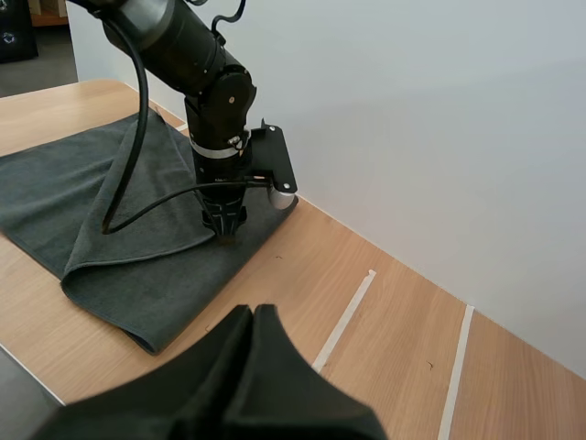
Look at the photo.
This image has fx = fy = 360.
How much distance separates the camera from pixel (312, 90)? Approx. 0.534 m.
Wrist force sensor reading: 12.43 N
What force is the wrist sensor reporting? The wrist sensor is reporting a force of 12.43 N.
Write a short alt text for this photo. A black robot arm reaches down over a dark grey cloth on a wooden table beside a white wall.
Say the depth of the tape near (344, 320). Approx. 0.484 m.
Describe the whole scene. A black robot arm with cables is positioned over a dark grey cloth lying on a light wood tabletop. Strips of pale tape run across the table, and a plain white wall stands behind it. Dark, blurry gripper fingers show at the bottom of the view.
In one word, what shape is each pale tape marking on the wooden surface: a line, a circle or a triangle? Line
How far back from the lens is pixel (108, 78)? Approx. 0.751 m.
